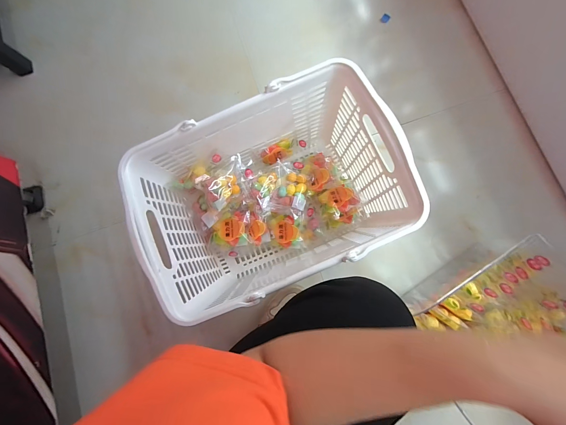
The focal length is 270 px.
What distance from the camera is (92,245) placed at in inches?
26.37

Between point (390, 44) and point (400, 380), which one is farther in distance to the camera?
point (390, 44)

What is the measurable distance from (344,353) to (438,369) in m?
0.065

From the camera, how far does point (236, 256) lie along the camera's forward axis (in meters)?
0.622

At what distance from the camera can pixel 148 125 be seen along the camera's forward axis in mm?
677

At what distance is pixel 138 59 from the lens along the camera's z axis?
0.698 meters

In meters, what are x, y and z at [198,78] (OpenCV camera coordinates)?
(-0.218, -0.347, 0.691)

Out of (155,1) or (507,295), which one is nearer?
(507,295)

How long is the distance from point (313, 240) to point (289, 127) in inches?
9.84

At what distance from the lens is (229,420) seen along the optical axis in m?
0.171

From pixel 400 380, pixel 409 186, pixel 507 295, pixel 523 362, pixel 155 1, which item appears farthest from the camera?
pixel 155 1

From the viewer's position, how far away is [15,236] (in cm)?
54.5

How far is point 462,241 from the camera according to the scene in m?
0.592

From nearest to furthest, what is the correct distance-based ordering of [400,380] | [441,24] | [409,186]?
1. [400,380]
2. [409,186]
3. [441,24]

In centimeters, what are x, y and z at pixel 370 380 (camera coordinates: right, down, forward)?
(6.5, 12.6, 20.0)

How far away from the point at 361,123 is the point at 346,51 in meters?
0.320

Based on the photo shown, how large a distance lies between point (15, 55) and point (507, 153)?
1.220 m

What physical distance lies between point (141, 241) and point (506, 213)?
0.730m

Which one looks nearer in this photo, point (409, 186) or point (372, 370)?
point (372, 370)

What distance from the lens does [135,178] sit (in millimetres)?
459

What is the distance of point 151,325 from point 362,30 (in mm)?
891

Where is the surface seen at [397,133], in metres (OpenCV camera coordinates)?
(0.175, -0.120, 0.406)

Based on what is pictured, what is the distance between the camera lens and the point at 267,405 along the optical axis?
19.7cm
